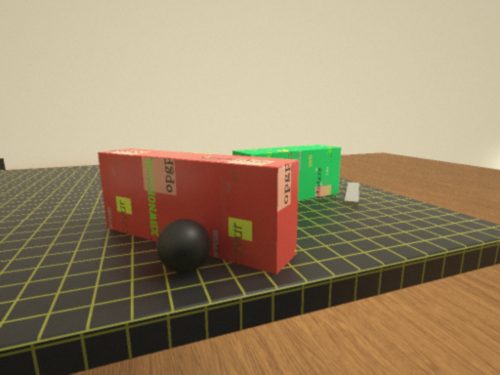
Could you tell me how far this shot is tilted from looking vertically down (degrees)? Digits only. 77
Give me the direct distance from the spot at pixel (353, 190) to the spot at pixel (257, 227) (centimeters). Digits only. 28.6
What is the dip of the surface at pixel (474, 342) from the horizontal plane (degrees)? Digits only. 0
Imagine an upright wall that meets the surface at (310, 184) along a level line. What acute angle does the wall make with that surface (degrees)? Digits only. 0
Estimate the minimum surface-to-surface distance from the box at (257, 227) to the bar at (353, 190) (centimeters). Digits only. 17.9
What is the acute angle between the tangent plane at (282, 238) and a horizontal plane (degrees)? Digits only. 90
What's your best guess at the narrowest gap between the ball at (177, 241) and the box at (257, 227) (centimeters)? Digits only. 0.7
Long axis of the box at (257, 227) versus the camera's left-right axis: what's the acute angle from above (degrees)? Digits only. 30
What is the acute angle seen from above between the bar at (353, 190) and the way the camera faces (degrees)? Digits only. 20
